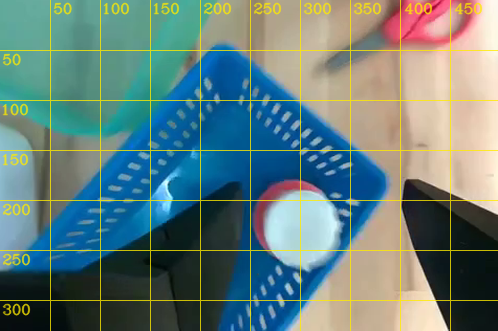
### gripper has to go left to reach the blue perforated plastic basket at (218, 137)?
yep

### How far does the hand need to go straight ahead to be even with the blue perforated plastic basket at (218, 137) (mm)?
Close to 109 millimetres.

